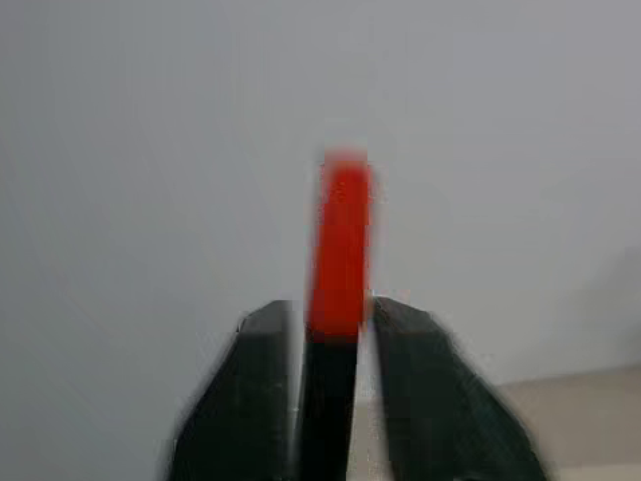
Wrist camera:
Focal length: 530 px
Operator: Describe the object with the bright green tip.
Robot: The tip is red, not green, and it sits on a slim black object.
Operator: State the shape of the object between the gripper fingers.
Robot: Long and narrow, like a stick
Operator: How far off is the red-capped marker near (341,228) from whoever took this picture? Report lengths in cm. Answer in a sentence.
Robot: The red-capped marker near (341,228) has a depth from the camera of 9.3 centimeters.
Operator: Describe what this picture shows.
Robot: A blurry close-up shows a slim black object with a red end between two dark gripper fingers, against a plain pale grey background with a beige area at the lower right.
